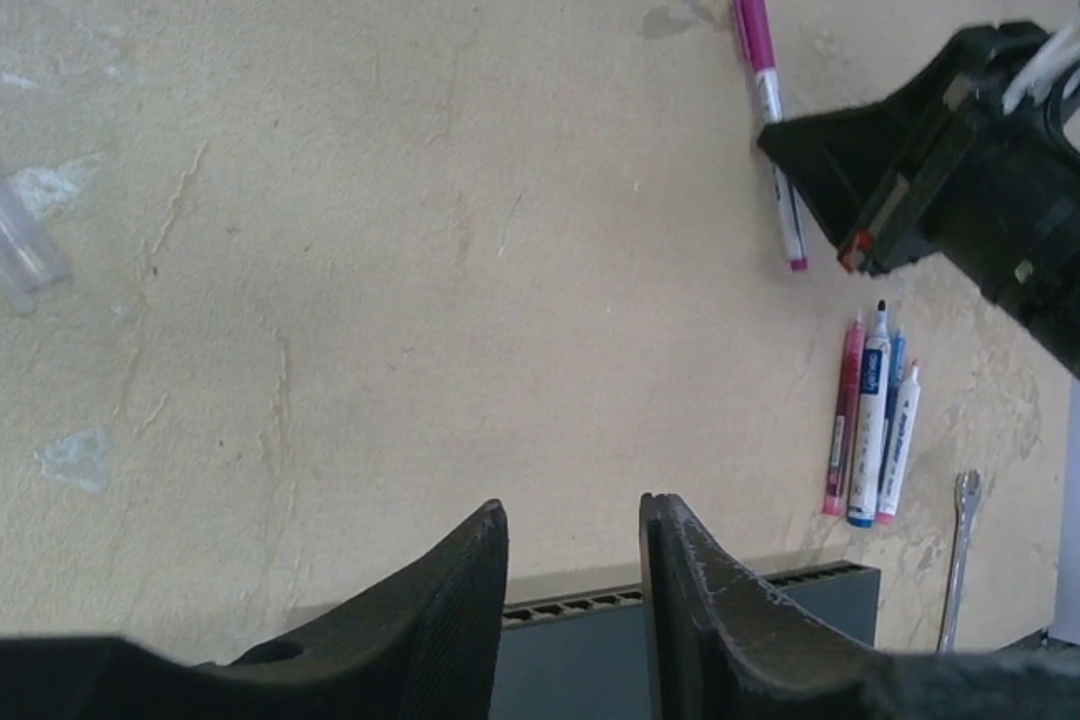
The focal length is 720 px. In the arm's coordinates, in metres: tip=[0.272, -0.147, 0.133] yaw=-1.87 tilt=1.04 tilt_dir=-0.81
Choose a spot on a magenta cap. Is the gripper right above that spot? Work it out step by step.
Magenta cap: at (751, 40)
Going straight down, the gripper lands at: (364, 458)
Offset right in the image: about 0.183 m
Offset up in the image: about 0.197 m
Image right, in the arm's axes = (cos(yaw), sin(yaw)) = (cos(-1.87), sin(-1.87)) = (-0.295, -0.956)
Image up, in the arm's axes = (-sin(yaw), cos(yaw)) = (0.956, -0.295)
Move = offset right * image right + offset up * image up = 0.183 * (-0.295, -0.956) + 0.197 * (0.956, -0.295) = (0.134, -0.233) m
Goal = tip + move = (0.272, -0.147) + (0.134, -0.233) = (0.406, -0.380) m
Distance to move = sqrt(0.134^2 + (-0.233)^2) = 0.269 m
Lined up (within 0.02 m)? 0.269 >= 0.02, so no
